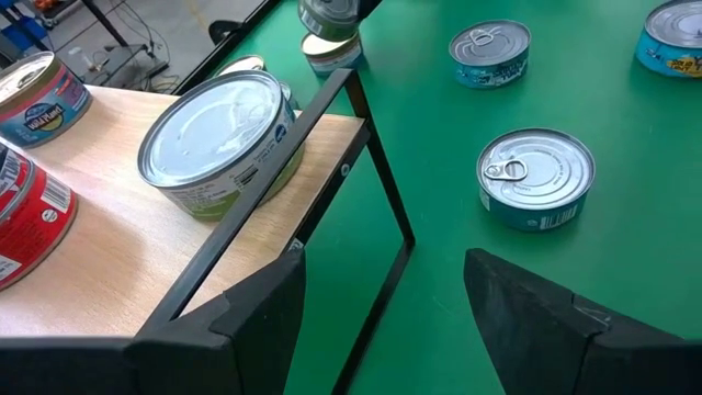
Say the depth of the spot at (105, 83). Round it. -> approx. 291 centimeters
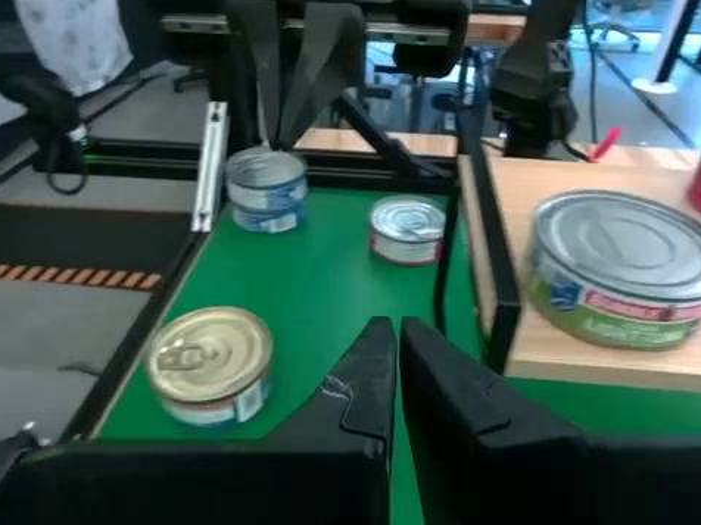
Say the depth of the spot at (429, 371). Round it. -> approx. 8 centimeters
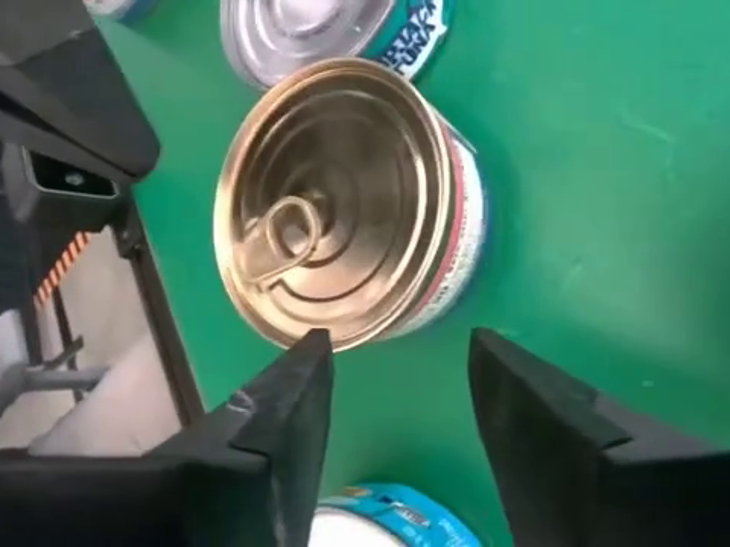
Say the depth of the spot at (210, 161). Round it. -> approx. 24 centimeters
